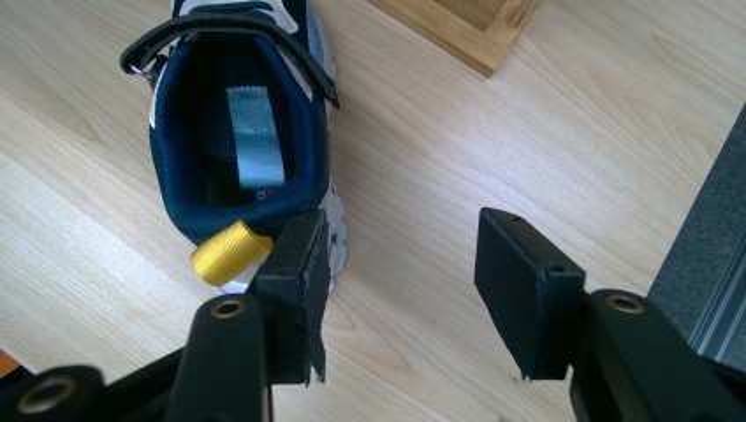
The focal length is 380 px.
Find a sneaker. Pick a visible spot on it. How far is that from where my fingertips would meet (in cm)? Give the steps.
Where the fingertips would meet: at (402, 233), depth ≈ 11.2 cm
Sneaker: at (241, 74), depth ≈ 19.4 cm
Forward = object depth - fingertip depth = 19.4 - 11.2 = 8.2 cm
Right of the fingertips ≈ -7.5 cm
Down from the fingertips ≈ -7.6 cm
Distance = √(forward² + right² + down²) = √(8.2² + (-7.5)² + (-7.6)²) = 13.5 cm
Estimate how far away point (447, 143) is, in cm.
25.1
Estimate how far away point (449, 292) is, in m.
0.232
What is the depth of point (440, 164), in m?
0.248
